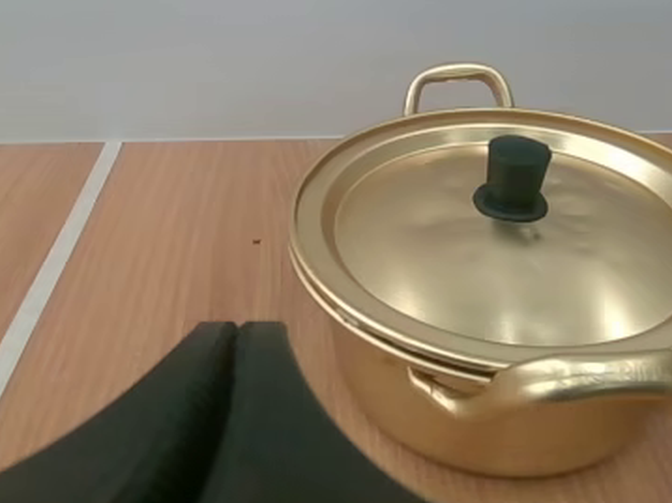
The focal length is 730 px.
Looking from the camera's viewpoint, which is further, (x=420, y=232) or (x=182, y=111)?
(x=182, y=111)

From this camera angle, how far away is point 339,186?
30.3cm

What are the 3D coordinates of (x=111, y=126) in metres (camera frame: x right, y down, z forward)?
(-0.151, -0.085, 0.481)

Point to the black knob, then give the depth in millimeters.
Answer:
[517,178], 260 millimeters

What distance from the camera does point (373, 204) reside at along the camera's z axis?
29.0 cm

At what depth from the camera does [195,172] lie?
1.478ft

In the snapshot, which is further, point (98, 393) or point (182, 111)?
point (182, 111)

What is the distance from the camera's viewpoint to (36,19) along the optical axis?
43.1 centimetres

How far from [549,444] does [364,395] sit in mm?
69

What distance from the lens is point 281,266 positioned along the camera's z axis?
1.228ft

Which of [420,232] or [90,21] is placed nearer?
[420,232]

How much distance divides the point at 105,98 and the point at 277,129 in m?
0.115

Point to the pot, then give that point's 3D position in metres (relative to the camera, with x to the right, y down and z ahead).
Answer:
(528, 427), at (0.062, 0.056, 0.242)

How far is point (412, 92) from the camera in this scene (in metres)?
0.351

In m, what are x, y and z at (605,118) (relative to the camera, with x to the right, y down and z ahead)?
(0.180, -0.089, 0.483)

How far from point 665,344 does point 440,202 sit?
3.74 inches

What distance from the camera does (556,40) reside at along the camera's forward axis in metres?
0.445

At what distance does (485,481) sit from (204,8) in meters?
0.309

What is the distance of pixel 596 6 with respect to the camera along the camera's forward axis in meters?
0.431
